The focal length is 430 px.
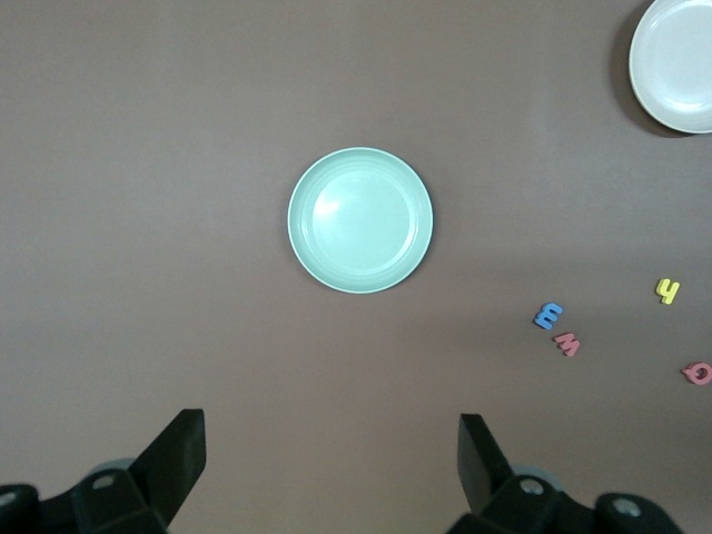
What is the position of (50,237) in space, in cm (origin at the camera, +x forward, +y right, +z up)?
(63.0, -45.6, 5.0)

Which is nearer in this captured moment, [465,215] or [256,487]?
[465,215]

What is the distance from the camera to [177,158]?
0.61 meters

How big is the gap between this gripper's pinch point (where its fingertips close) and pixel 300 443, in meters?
0.54

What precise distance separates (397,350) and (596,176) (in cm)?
37.7

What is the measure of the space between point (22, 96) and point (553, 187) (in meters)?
0.76

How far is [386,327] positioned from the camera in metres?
0.64

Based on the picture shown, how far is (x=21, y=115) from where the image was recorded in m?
0.61

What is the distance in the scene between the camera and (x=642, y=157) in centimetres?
60.1

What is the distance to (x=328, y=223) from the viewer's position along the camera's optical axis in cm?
61.3

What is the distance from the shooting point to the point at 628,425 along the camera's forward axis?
64.6cm

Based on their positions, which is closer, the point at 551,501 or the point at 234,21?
the point at 551,501

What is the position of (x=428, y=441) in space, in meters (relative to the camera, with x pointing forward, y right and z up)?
(0.654, 0.105, -0.258)

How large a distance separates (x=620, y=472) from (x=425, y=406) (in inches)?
12.50

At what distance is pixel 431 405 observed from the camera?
64.8 centimetres

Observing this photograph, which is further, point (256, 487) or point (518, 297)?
point (256, 487)

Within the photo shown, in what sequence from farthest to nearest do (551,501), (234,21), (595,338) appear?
1. (595,338)
2. (234,21)
3. (551,501)

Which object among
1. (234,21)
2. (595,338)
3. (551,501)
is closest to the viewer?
(551,501)

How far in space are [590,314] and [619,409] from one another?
15.6cm

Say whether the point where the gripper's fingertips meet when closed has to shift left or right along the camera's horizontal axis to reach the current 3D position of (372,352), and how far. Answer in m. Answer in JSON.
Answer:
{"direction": "right", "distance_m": 0.029}

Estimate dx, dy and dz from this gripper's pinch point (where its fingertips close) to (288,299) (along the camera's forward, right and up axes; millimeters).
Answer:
(469, -93, 21)

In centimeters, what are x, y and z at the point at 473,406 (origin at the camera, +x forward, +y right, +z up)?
(64.7, 17.1, -20.3)

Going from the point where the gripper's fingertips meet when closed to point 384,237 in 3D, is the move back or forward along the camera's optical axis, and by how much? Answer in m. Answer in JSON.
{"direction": "forward", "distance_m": 0.449}

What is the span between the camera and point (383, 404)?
2.128ft

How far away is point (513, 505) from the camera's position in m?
0.10

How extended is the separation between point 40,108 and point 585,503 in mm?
999

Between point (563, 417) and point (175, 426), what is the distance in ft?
2.13
